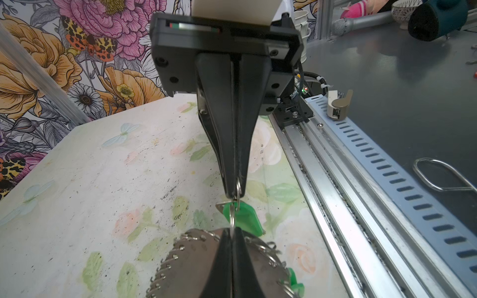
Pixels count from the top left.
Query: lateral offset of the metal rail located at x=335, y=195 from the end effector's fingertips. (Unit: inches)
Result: 5.5 in right
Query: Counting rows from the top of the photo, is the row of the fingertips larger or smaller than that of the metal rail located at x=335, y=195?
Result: larger
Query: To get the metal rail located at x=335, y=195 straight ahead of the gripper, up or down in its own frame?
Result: down
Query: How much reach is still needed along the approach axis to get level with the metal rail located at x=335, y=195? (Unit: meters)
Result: 0.106 m
